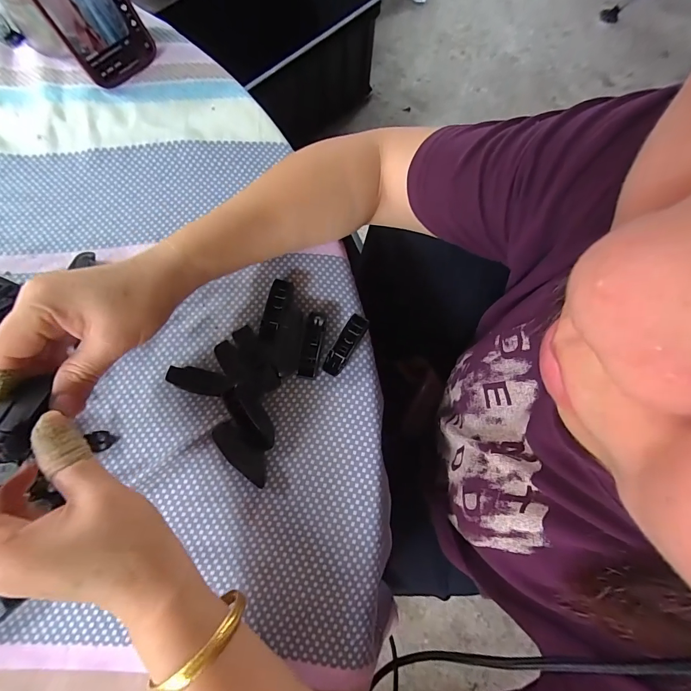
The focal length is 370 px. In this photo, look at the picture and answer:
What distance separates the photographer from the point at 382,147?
30.3cm

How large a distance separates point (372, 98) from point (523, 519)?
5.253ft

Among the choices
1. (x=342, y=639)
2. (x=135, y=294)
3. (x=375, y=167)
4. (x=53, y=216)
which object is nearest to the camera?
(x=135, y=294)

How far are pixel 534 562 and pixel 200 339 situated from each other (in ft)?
0.937

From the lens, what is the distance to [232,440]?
27.6cm

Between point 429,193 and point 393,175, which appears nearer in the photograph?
point 429,193

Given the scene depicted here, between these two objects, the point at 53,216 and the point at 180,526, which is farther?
the point at 53,216

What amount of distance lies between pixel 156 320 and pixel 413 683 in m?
1.151

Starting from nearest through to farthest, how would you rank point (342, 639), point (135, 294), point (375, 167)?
point (135, 294)
point (342, 639)
point (375, 167)

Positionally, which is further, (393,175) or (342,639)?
(393,175)

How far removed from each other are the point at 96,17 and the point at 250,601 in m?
0.529

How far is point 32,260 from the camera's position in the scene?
1.069 ft

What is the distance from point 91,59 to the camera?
36.3cm

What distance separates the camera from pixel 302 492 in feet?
0.924

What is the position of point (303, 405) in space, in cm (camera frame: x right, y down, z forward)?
(-3.4, 4.9, 30.0)

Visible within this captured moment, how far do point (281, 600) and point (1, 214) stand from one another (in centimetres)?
41.1

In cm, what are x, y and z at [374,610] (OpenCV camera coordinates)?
(2.1, 19.0, 26.5)

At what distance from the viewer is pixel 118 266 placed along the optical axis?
0.218 m

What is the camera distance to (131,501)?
7.66 inches

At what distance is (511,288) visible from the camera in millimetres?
306

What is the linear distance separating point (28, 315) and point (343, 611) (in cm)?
27.2

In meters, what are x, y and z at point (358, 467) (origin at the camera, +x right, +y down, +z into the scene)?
(0.010, 0.095, 0.289)

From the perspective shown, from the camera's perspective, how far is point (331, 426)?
0.296 m
